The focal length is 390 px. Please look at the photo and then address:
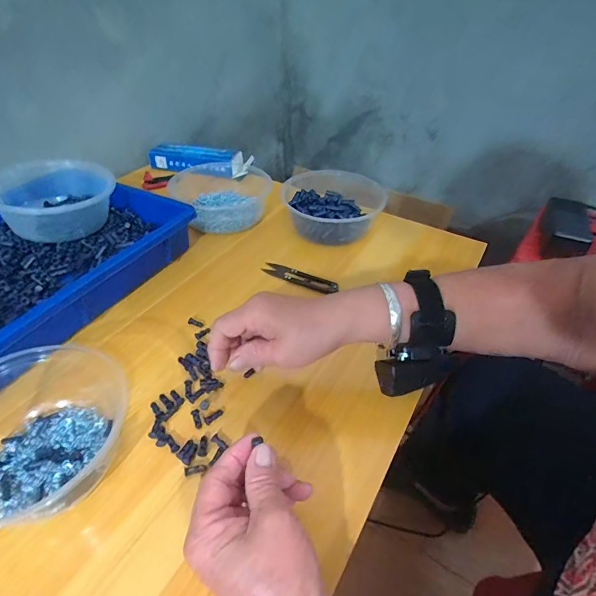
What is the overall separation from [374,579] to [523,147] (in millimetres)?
895

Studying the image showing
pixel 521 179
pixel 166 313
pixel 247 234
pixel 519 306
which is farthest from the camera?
pixel 521 179

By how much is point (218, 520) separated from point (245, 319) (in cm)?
13.7

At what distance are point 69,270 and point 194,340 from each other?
199 millimetres

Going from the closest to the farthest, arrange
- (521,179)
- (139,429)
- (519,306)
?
(519,306) < (139,429) < (521,179)

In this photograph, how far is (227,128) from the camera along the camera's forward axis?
40.67 inches

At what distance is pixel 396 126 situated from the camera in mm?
906

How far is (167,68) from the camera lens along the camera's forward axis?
2.762 ft

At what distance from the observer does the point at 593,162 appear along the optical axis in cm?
78.4

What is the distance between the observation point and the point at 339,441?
326mm

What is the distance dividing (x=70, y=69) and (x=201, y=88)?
1.249ft

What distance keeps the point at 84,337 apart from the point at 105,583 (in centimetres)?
23.6

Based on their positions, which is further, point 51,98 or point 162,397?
point 51,98

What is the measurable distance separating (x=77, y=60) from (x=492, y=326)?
0.675 metres

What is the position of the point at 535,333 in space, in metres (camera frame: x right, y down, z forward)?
(0.183, 0.028, 0.301)

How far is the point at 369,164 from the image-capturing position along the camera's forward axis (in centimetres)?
108.0

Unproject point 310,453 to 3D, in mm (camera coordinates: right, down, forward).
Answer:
(10, 127, 318)

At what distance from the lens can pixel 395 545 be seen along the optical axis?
707 millimetres

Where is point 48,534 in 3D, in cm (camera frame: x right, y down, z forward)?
(-17.7, 16.8, 27.6)

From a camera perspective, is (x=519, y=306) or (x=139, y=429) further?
(x=139, y=429)

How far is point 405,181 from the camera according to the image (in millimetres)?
1070

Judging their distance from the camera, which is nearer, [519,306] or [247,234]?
[519,306]

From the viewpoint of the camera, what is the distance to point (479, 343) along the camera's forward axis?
12.46 inches
